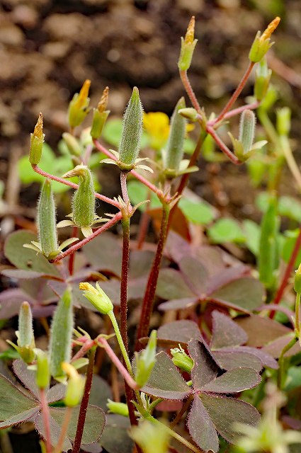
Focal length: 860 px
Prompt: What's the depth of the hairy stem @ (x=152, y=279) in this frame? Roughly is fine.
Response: Approximately 15 centimetres.

